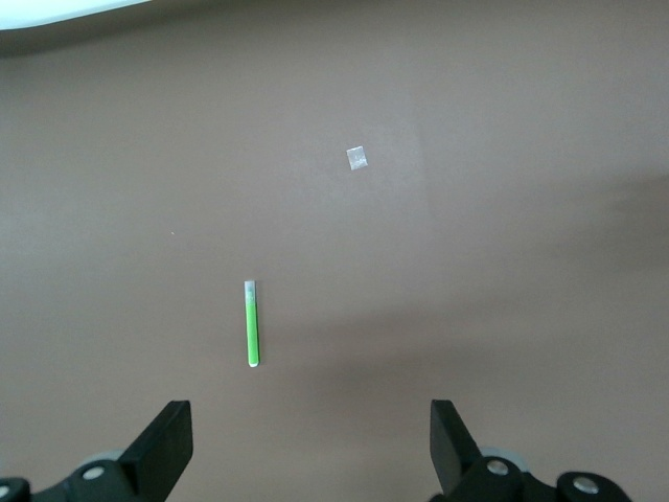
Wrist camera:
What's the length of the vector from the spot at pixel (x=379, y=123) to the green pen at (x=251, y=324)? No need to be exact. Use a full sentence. In the real scene, the spot at pixel (x=379, y=123) and the green pen at (x=251, y=324) are separated by 352 millimeters, point to point.
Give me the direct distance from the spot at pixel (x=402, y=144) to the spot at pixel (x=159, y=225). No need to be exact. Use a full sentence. The distance separating the spot at pixel (x=402, y=144) and the spot at pixel (x=159, y=225) is roughly 387 millimeters.
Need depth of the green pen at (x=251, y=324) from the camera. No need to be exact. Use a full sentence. The green pen at (x=251, y=324) has a depth from the camera of 615 millimeters.
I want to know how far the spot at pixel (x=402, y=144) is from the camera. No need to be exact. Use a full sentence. Seen from the camera, the spot at pixel (x=402, y=144) lies at a depth of 577 millimeters.
